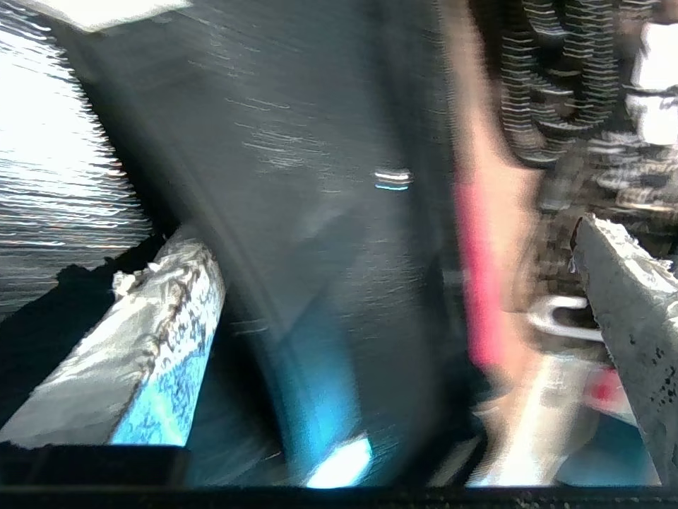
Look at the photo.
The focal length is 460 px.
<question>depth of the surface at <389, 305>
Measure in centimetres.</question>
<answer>The z-distance from the camera to the surface at <389, 305> is 40.0 cm.</answer>
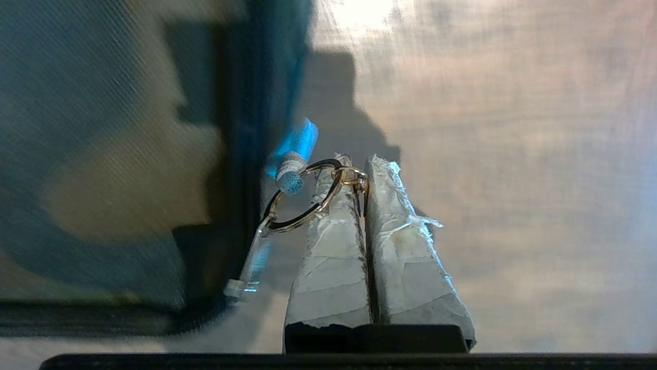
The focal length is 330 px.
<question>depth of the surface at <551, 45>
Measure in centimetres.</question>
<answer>The z-distance from the camera to the surface at <551, 45> is 23.1 cm.</answer>
